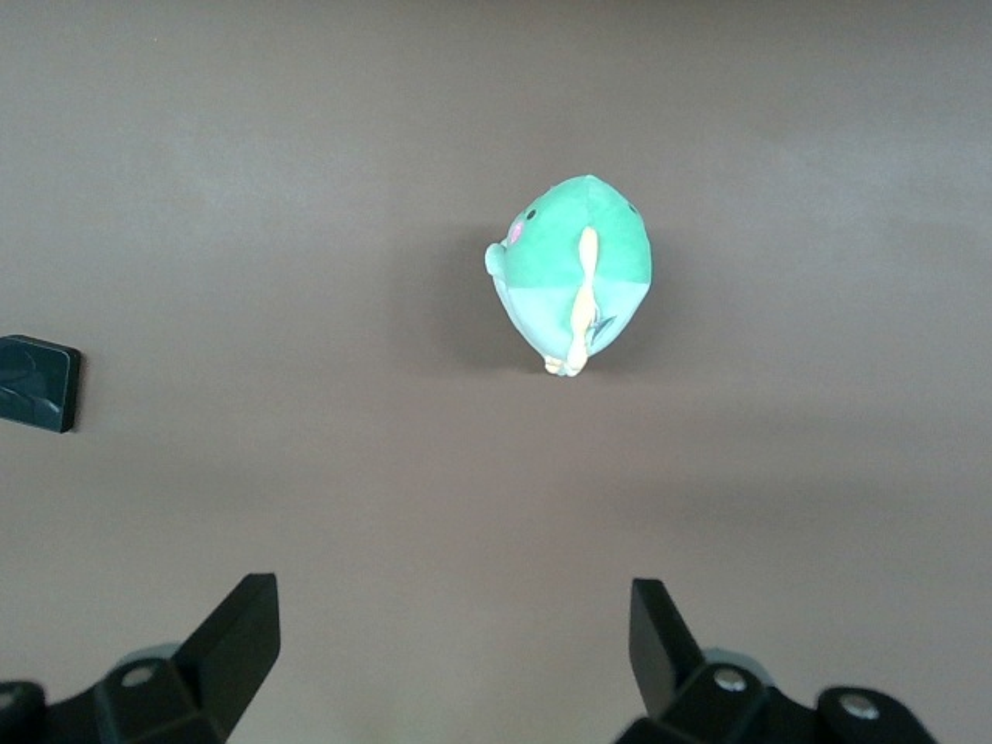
Operator: How far forward, along the gripper's axis, is the green dinosaur plush from the tips of the jaws in inches? Just the number.
Robot: 9.3
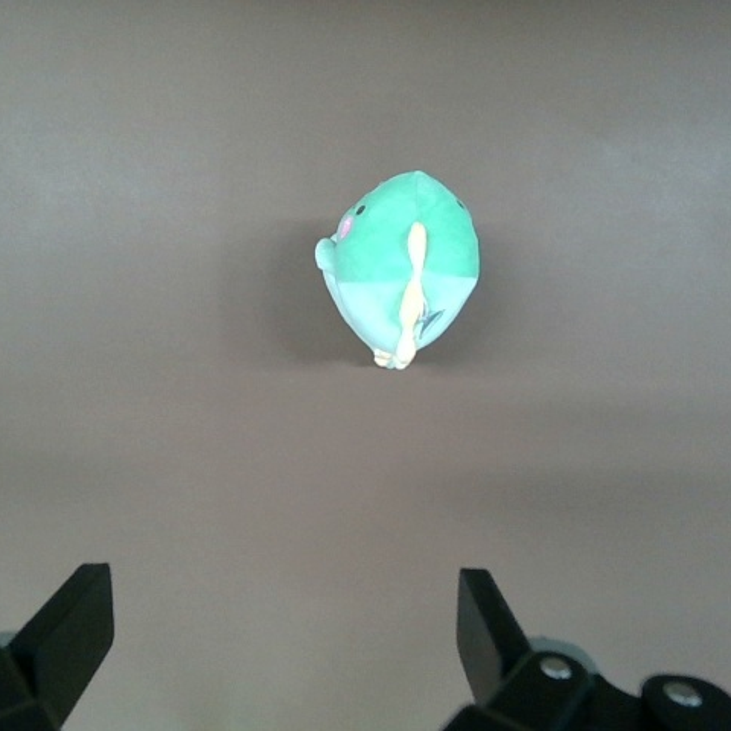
Operator: How far forward, along the gripper's axis, is the plush toy from the tips of the jaws in inches? Just the number.
Robot: 9.3
